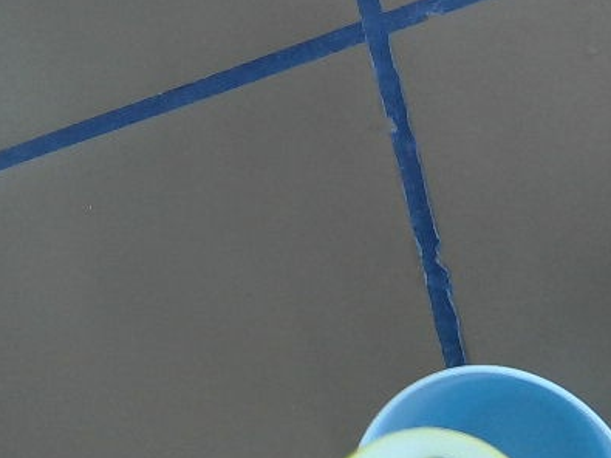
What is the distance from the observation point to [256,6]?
1.057ft

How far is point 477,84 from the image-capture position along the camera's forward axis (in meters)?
0.280

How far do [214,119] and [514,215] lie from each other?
0.140 meters

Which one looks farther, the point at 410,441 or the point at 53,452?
the point at 53,452

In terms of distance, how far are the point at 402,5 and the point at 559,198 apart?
0.344 ft

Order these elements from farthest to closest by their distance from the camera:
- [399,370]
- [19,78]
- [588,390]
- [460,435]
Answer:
[19,78], [399,370], [588,390], [460,435]

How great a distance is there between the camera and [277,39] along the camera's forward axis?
1.038 feet

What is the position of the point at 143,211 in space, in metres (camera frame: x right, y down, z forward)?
(-0.073, -0.008, 0.332)

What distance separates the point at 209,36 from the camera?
33.0 cm

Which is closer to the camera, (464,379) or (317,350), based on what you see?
(464,379)

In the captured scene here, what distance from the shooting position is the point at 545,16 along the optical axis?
273 millimetres

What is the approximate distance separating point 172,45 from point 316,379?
167mm

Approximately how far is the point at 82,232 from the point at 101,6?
0.364 feet

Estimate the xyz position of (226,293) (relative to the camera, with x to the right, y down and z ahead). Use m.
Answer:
(-0.033, 0.027, 0.312)

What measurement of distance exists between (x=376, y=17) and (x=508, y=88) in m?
0.065

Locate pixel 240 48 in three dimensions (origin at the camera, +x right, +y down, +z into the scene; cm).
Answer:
(-2.9, -8.1, 32.3)

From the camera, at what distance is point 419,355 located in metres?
0.278

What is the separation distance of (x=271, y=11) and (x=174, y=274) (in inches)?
4.92

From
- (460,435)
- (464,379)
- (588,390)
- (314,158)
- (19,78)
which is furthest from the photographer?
(19,78)

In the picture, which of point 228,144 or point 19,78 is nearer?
point 228,144

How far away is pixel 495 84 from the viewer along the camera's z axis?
0.278m

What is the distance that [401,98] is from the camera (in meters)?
0.292

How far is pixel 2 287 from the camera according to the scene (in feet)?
1.171
